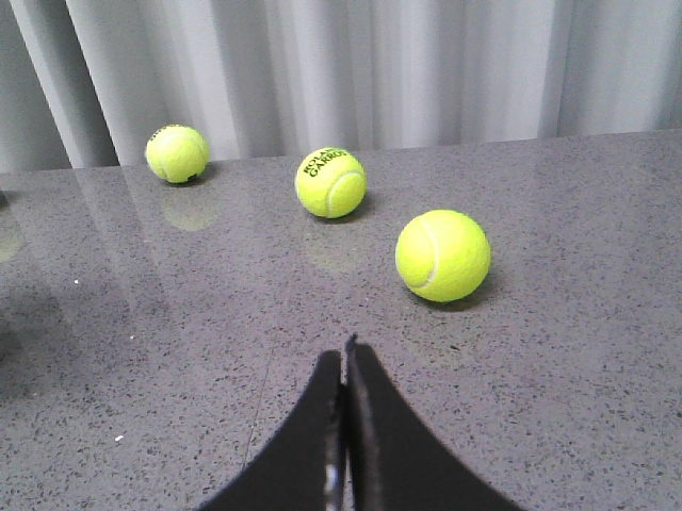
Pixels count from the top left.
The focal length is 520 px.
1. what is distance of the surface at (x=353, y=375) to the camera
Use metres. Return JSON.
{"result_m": 0.098}
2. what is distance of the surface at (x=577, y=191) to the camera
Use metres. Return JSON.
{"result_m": 0.515}
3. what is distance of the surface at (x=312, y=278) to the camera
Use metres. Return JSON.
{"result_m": 0.430}
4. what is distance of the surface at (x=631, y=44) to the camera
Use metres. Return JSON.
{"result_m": 0.601}
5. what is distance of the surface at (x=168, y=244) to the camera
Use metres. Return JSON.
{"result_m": 0.501}
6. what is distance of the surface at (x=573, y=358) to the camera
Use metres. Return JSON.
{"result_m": 0.331}
